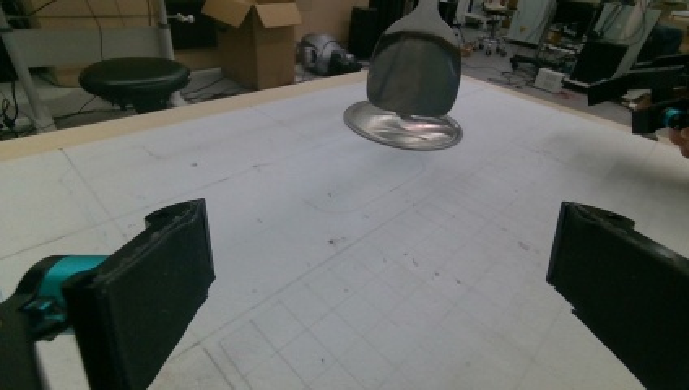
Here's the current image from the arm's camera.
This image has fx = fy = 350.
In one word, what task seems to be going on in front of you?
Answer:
Scooping
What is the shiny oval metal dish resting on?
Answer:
It is resting on the white table surface.
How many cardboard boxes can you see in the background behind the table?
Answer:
There is one cardboard box.
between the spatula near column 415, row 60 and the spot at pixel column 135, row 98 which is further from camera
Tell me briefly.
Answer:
The spot at pixel column 135, row 98 is further.
